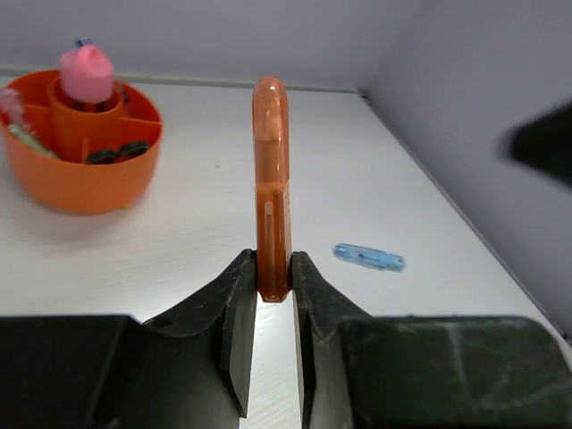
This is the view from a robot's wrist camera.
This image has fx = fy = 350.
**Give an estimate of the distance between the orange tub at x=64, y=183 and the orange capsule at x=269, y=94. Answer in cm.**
29.2 cm

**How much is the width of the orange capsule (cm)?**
1.2 cm

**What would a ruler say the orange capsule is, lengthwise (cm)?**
8.2 cm

